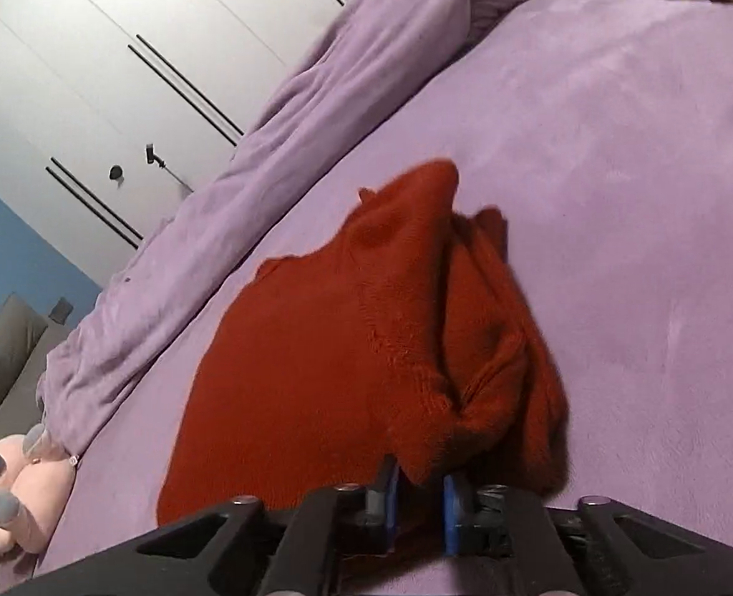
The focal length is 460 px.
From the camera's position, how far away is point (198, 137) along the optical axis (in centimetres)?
207.4

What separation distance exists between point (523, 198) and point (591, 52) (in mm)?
201

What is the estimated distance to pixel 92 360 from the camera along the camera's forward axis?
3.129 feet

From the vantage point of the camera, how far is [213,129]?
2.061 metres

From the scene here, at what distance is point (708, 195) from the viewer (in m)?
0.162

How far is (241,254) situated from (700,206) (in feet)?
2.189

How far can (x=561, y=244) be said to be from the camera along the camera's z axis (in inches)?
8.62

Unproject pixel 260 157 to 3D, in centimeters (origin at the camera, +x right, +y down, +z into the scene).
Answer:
(-20.6, -27.1, 85.3)

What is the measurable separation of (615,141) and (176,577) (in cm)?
28.7

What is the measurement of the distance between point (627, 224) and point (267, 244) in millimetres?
556

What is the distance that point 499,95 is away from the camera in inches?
15.89

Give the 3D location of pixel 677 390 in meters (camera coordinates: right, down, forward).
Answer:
(0.100, 0.028, 0.124)

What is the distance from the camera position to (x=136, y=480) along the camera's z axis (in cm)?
50.2

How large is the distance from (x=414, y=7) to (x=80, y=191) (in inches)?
86.84

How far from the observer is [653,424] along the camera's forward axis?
0.124 m

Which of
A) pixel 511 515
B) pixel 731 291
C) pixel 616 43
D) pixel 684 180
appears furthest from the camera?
pixel 616 43

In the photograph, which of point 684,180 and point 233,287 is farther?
point 233,287

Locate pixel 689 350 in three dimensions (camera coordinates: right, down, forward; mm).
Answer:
(109, 15, 129)

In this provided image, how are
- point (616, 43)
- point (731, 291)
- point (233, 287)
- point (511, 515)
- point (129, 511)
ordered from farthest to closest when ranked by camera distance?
point (233, 287), point (129, 511), point (616, 43), point (731, 291), point (511, 515)

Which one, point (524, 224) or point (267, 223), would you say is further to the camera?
point (267, 223)

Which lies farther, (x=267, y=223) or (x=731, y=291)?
(x=267, y=223)

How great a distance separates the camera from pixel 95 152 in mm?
2041

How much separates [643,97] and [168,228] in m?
1.013
